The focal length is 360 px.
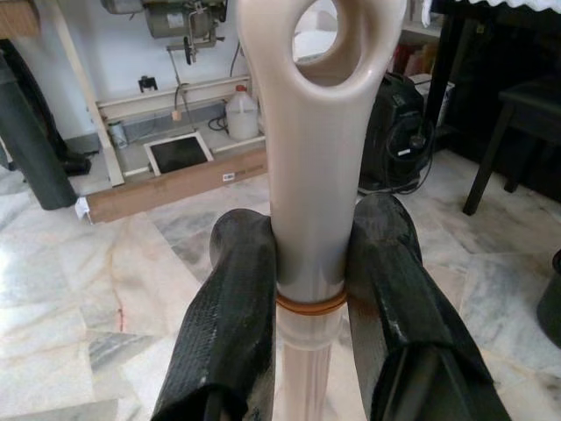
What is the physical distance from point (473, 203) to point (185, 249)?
1002mm

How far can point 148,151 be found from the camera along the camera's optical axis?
1482 millimetres

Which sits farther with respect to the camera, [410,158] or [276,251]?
[410,158]

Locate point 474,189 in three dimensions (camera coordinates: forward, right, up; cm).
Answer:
(122.6, 65.1, 6.7)

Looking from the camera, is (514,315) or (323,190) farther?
(514,315)

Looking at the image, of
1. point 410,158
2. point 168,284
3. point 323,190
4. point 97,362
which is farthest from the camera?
point 410,158

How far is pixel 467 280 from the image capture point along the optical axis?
41.70 inches

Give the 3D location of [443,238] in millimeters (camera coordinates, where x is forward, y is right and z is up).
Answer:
(1201, 532, -96)

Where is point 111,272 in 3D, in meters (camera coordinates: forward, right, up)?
(1.111, -0.536, -0.195)

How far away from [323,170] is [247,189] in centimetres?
137.6

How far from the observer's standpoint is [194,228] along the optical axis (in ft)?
4.137

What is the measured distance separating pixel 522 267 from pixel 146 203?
4.196ft

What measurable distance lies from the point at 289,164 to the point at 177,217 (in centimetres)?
129.8

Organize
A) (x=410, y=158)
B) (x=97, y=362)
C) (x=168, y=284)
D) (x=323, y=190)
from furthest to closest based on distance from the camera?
(x=410, y=158), (x=168, y=284), (x=97, y=362), (x=323, y=190)

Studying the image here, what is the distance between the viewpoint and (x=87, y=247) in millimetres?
1197

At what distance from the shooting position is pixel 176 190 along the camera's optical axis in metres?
1.364

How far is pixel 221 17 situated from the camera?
1476 mm

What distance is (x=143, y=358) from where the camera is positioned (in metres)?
0.891

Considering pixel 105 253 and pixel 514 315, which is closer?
pixel 514 315

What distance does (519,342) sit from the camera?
90.9 cm

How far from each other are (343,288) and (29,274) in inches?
51.57

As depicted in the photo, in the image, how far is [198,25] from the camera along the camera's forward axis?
1428mm

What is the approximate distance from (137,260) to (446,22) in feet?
4.235
